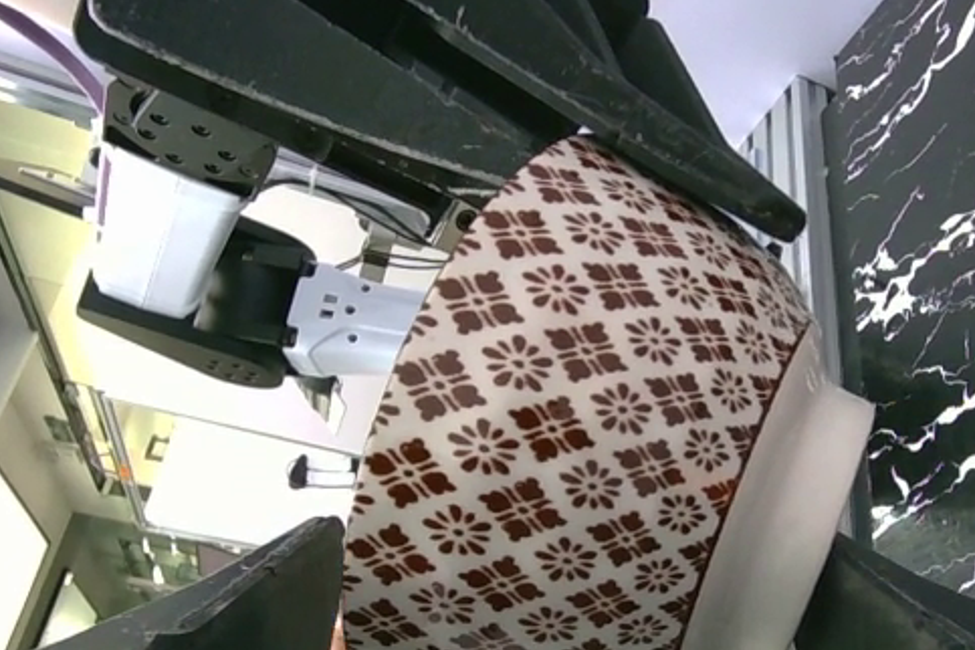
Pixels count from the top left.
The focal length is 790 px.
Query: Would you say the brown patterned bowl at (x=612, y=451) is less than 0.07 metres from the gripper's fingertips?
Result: yes
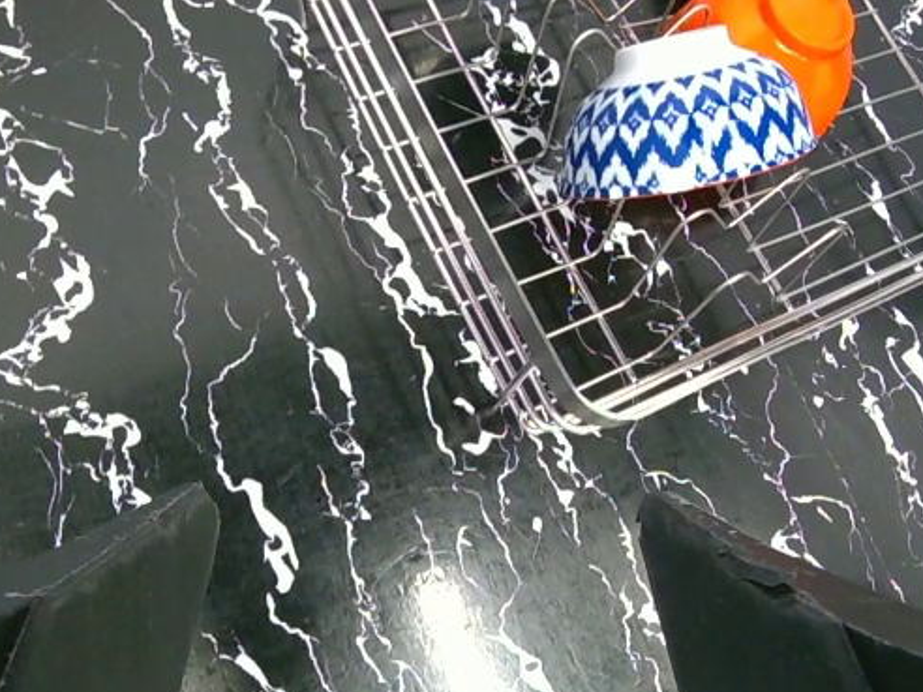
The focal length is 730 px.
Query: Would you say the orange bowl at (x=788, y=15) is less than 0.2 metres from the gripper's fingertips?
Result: no
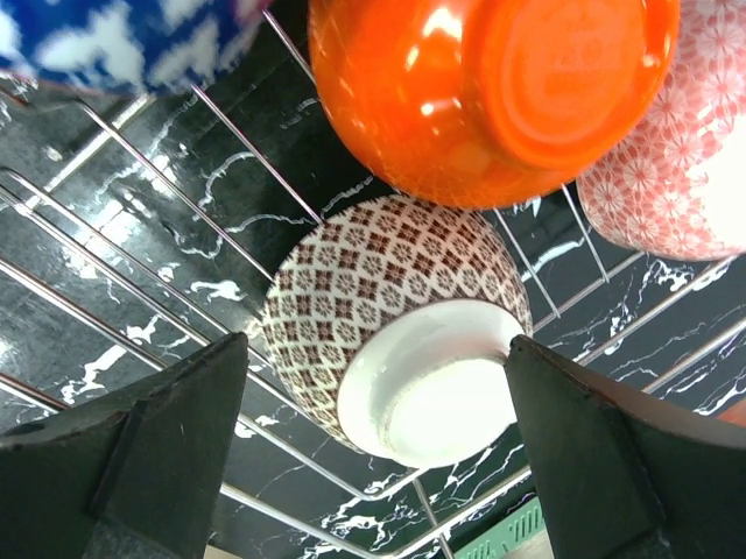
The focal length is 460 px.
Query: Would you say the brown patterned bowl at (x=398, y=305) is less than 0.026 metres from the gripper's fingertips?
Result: yes
